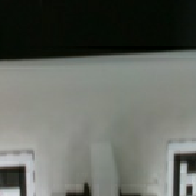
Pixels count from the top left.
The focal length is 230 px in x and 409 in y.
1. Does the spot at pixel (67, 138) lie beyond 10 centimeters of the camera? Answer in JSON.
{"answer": false}
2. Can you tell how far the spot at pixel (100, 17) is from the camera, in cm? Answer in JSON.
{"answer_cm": 13.1}
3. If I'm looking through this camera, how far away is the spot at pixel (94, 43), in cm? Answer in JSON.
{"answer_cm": 13.4}
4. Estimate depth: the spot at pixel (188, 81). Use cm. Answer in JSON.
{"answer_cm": 7.9}
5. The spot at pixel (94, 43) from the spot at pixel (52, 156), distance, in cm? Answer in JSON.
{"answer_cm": 6.3}
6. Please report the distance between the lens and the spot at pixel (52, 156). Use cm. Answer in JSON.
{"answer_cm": 7.9}
